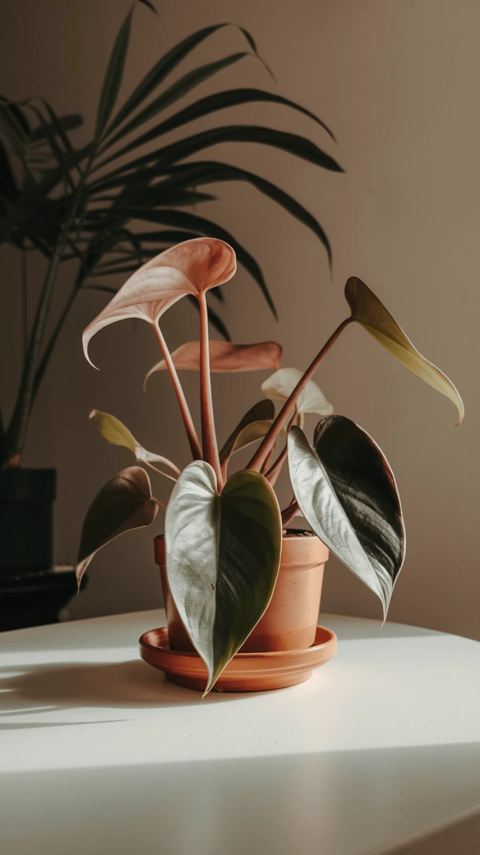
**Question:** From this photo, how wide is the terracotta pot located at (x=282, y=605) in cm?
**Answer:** The terracotta pot located at (x=282, y=605) is roughly 12.7cm across.

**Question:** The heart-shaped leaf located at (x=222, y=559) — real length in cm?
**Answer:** The physical length of the heart-shaped leaf located at (x=222, y=559) comes to roughly 15.1cm.

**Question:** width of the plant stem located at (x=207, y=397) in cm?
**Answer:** Edge to edge, the plant stem located at (x=207, y=397) spans 0.9cm.

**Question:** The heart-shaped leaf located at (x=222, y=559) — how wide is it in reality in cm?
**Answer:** A grasp on the heart-shaped leaf located at (x=222, y=559) requires a jaw opening of about 7.5cm.

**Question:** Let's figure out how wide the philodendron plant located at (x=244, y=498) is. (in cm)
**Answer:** The physical width of the philodendron plant located at (x=244, y=498) comes out to 32.4cm.

